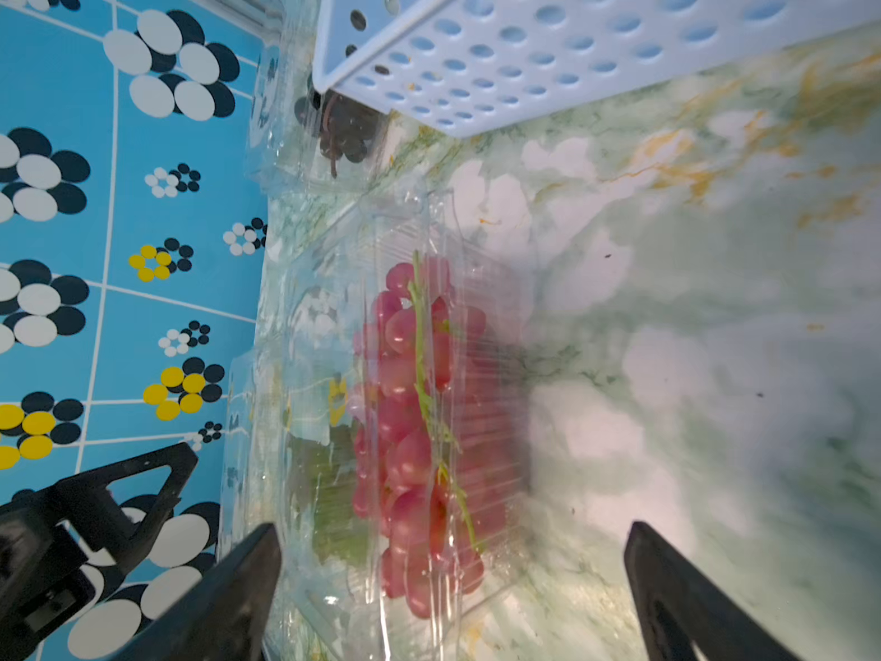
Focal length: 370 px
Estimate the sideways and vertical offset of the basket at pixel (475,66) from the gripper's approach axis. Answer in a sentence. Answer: Go 0.4 in right and 4.2 in up.
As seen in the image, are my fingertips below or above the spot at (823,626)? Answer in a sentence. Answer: The fingertips appear above the spot at (823,626) in the image.
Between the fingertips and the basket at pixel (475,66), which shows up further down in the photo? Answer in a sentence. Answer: The fingertips are further down in the photo.
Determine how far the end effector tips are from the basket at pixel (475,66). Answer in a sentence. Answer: The basket at pixel (475,66) is 5.8 in away.
